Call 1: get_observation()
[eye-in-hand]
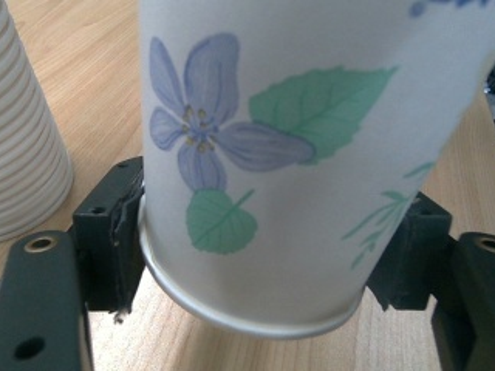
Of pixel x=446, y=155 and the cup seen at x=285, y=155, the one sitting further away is pixel x=446, y=155.
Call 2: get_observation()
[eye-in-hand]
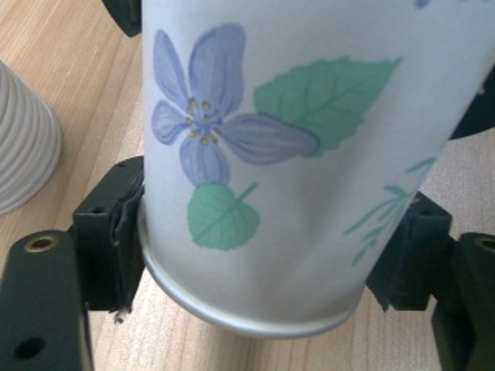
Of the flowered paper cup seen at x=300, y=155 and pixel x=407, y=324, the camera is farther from pixel x=407, y=324.
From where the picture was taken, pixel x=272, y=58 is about 0.037 meters away.
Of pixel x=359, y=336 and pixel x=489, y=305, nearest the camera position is pixel x=489, y=305.
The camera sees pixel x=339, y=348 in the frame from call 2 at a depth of 0.135 meters.
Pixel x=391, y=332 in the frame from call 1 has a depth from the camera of 0.148 meters.
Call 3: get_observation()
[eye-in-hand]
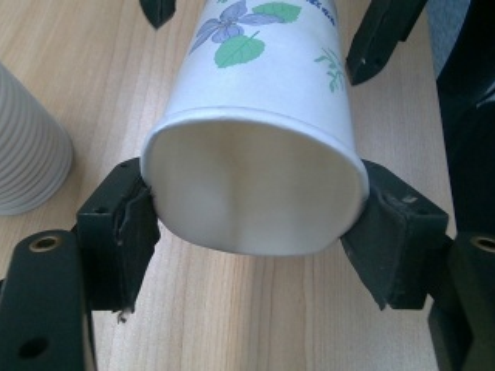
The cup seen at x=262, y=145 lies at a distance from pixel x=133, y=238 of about 0.039 meters.
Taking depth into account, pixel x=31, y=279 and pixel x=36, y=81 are 0.226 meters apart.
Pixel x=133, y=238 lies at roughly 0.082 meters from the camera.
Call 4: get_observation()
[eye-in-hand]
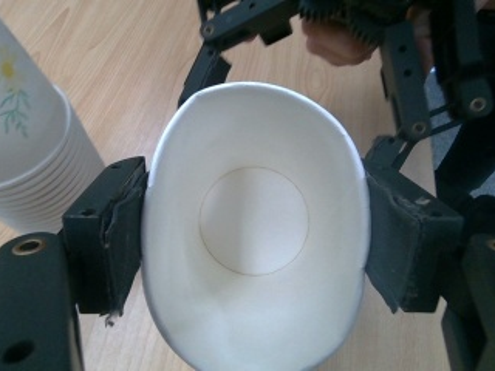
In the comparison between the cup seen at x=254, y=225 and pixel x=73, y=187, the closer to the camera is the cup seen at x=254, y=225.
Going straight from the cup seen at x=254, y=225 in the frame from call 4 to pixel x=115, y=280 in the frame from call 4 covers 0.068 meters.
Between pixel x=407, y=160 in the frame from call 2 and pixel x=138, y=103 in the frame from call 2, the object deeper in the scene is pixel x=138, y=103 in the frame from call 2.
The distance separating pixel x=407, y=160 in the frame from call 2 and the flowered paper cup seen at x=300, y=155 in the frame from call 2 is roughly 0.016 meters.
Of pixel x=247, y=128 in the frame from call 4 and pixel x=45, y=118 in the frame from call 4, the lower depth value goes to pixel x=247, y=128 in the frame from call 4.
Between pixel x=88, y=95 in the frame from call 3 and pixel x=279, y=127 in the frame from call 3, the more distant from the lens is pixel x=88, y=95 in the frame from call 3.
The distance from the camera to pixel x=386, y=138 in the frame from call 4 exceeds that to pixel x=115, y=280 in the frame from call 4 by 0.078 meters.
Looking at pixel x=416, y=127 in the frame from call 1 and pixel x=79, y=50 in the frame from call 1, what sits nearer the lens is pixel x=416, y=127 in the frame from call 1.
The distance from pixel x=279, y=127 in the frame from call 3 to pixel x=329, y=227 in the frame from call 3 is 0.037 meters.
